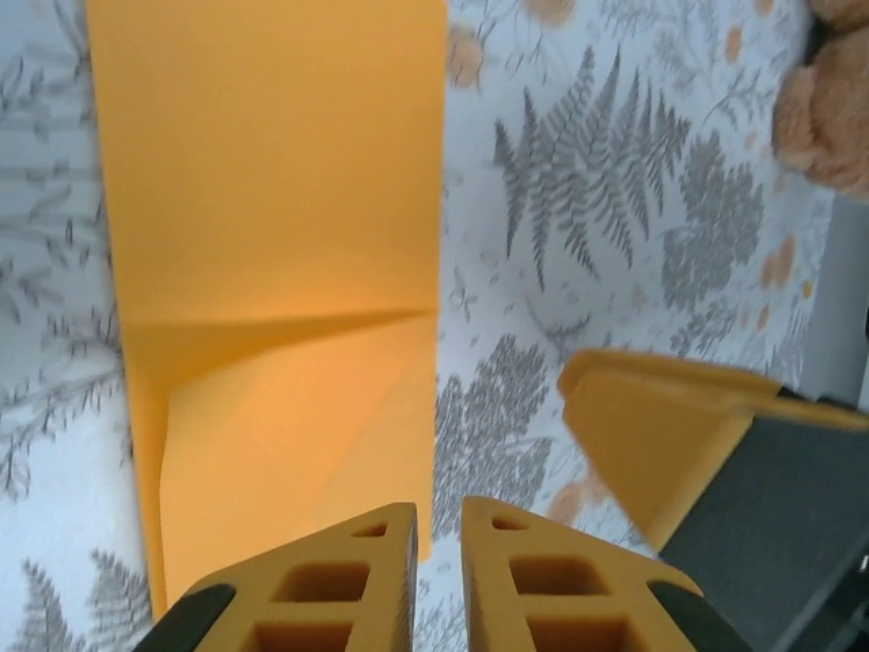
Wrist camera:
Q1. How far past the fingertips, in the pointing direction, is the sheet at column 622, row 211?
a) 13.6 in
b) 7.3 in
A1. b)

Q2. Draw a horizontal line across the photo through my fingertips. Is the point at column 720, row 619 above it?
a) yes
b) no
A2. b)

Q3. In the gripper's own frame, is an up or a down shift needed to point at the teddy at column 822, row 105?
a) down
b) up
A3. b)

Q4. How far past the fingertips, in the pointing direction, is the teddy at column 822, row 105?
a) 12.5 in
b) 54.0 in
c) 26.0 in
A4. a)

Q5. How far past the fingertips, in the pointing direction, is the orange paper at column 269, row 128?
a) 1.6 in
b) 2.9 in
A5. b)

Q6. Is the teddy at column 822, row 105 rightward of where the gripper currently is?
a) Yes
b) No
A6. a)

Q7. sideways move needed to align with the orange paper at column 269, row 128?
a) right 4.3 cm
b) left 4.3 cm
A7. b)

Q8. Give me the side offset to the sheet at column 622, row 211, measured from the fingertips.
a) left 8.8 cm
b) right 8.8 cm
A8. b)

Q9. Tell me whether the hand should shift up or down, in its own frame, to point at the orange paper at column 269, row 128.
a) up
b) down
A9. a)

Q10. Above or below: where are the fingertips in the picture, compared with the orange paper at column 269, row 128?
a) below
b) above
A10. a)

